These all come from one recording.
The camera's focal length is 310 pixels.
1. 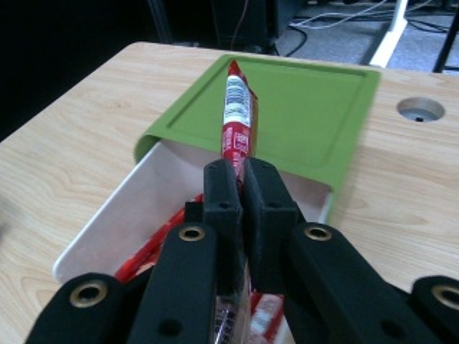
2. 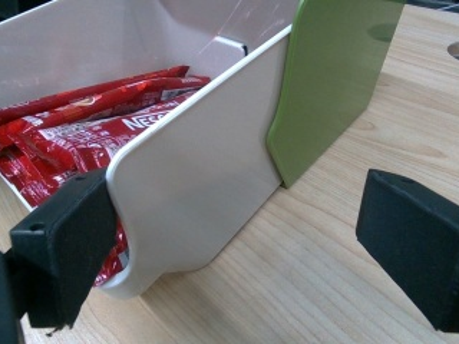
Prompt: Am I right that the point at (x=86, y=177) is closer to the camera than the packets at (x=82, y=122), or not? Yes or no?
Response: yes

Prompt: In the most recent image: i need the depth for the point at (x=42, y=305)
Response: 6.1 cm from the camera.

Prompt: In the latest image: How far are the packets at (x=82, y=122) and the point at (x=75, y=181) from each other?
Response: I get 10.1 cm.

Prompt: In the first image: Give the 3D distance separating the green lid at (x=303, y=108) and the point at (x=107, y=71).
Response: 48.9 cm or so.

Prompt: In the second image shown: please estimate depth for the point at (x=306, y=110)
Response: Roughly 17.0 cm.

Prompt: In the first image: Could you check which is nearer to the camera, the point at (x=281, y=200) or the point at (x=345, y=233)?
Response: The point at (x=281, y=200) is nearer.

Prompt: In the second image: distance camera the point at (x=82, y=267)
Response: About 6.9 cm.

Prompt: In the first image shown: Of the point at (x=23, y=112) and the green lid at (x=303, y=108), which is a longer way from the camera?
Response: The point at (x=23, y=112), I'd say.

